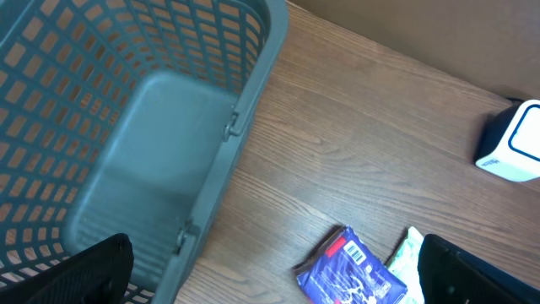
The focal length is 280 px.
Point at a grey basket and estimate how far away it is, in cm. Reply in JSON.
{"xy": [133, 76], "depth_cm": 50.0}
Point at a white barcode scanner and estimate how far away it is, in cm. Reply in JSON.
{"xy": [507, 156], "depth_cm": 46.7}
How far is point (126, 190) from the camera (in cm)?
48.7
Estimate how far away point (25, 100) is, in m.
0.317
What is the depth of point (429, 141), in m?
0.535
